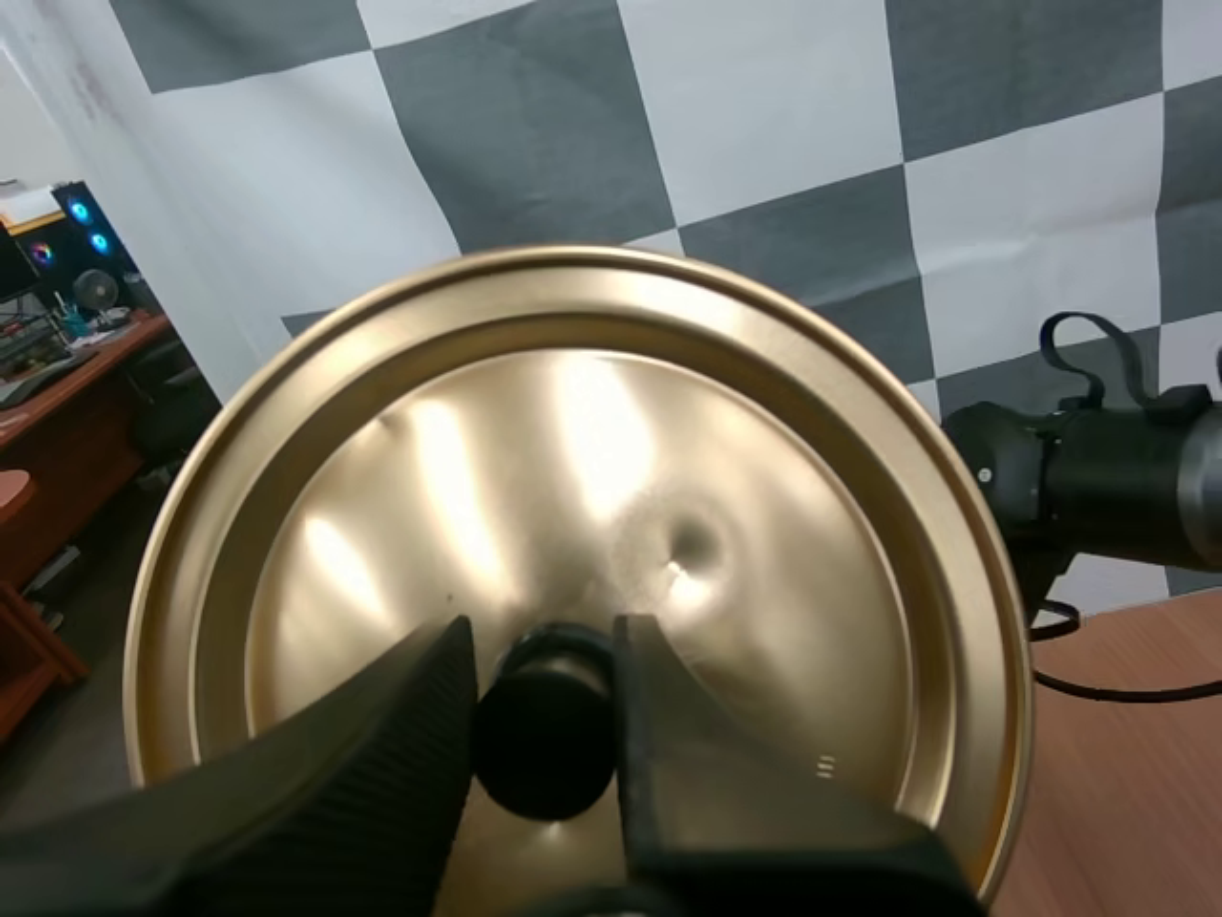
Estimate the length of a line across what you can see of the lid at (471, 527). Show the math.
Actual span ≈ 16.7 cm
Edges: (176, 487), (1016, 602)
Span in pixels = √((1016 - 176)² + (602 - 487)²) = 848 px
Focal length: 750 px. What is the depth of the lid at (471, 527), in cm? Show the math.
Depth = focal length × actual span / span in pixels = 750 × 16.7 / 848 = 14.8 cm
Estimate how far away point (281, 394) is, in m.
0.152
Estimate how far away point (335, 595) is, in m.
0.155
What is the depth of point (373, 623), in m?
0.153
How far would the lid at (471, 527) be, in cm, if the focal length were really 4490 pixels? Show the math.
Depth = focal length × actual span / span in pixels = 4490 × 16.7 / 848 = 88.4 cm
